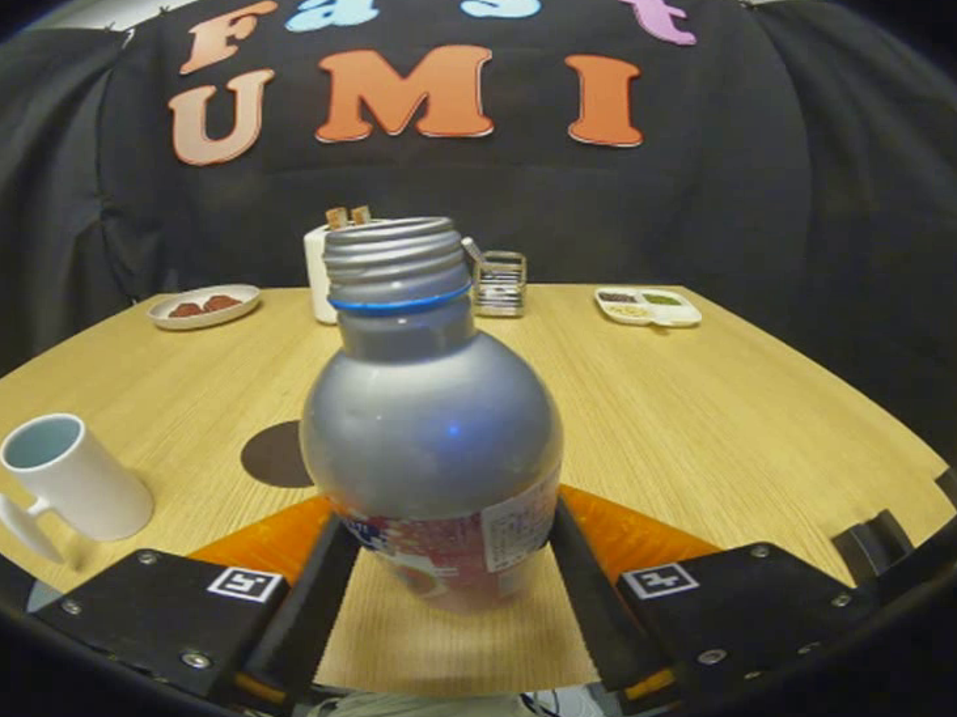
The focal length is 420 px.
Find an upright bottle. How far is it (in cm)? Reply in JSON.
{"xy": [430, 431], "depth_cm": 8.8}
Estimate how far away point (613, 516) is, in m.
0.115
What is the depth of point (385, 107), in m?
0.747
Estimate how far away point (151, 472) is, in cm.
25.9
